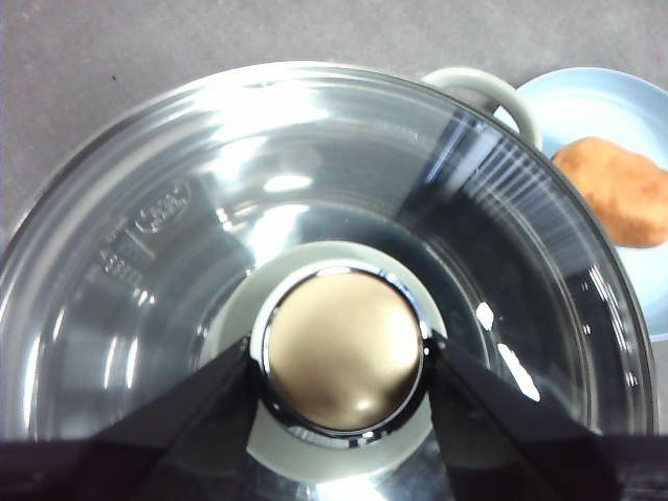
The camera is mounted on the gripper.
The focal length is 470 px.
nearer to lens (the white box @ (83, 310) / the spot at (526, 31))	not in view
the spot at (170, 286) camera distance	7.7 inches
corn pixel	corn not visible
